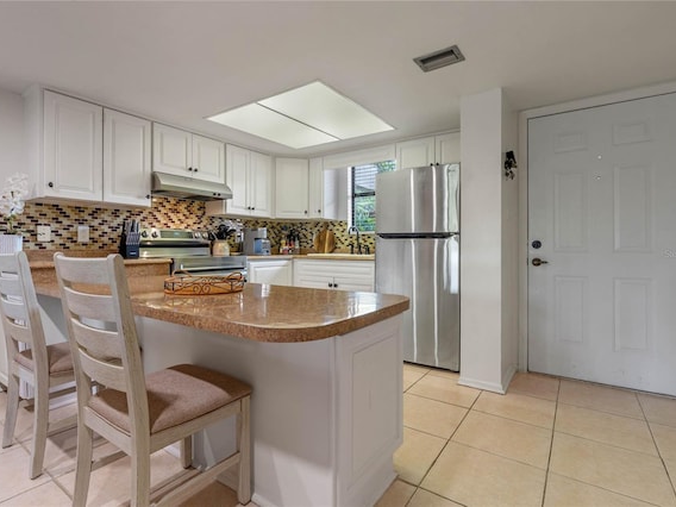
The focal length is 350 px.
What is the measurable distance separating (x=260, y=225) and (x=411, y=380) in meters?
2.70

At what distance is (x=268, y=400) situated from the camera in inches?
50.8

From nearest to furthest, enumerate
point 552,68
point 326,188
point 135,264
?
point 552,68
point 135,264
point 326,188

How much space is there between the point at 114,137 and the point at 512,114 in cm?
320

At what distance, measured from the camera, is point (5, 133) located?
245 centimetres

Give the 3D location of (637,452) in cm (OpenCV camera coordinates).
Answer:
(147, 98, 179)

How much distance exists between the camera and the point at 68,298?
1085 mm

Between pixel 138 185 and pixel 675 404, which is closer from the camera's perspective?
pixel 675 404

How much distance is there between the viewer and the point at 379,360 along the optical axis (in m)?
1.35

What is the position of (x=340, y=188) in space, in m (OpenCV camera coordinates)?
(0.03, -0.80, 4.37)

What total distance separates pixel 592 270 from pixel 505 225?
0.76m

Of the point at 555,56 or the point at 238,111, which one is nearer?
the point at 555,56

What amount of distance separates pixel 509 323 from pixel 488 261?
626 millimetres

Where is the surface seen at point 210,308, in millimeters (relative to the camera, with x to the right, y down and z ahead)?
(-403, 174, 1096)

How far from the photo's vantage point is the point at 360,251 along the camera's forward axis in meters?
4.23

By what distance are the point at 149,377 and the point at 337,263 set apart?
98.4 inches

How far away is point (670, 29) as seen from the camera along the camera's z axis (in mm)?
1864

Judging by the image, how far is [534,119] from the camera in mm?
2904

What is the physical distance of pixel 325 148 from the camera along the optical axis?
3945 mm

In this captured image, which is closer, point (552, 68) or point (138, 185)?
point (552, 68)

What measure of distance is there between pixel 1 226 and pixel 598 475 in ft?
12.6

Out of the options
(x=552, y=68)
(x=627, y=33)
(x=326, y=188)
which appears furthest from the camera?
(x=326, y=188)

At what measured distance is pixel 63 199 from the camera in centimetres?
256
